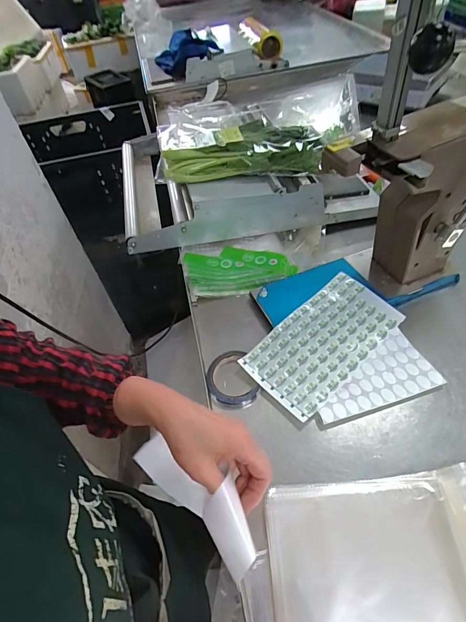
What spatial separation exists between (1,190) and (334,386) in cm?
74.6

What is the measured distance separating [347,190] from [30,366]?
2.302 feet

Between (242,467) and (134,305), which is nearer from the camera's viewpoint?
(242,467)

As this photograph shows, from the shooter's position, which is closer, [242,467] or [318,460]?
[242,467]

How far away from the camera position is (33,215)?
81.6 cm

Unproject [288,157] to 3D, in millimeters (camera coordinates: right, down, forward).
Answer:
(111, -303, 689)

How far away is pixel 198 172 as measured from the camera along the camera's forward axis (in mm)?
650

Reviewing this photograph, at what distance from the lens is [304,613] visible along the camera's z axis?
14.63 inches

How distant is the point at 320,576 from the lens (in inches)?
15.37

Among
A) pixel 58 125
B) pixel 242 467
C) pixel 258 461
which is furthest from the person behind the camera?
pixel 58 125

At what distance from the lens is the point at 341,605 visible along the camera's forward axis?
371 millimetres

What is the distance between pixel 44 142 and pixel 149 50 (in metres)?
0.481

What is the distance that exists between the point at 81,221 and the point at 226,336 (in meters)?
0.642

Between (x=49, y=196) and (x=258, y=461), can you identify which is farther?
(x=49, y=196)

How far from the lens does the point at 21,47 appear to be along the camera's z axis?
70.01 inches

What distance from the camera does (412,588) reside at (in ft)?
1.217

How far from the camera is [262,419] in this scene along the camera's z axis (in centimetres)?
52.0

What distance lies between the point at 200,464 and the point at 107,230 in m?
0.865

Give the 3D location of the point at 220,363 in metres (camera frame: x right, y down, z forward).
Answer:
(-0.020, 0.086, 0.575)

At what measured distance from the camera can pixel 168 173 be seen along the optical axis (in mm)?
649

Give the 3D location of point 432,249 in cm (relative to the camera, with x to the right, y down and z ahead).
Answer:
(34.6, -10.7, 60.4)

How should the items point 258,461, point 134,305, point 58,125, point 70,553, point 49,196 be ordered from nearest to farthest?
point 70,553
point 258,461
point 49,196
point 58,125
point 134,305

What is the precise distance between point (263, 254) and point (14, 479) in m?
0.553
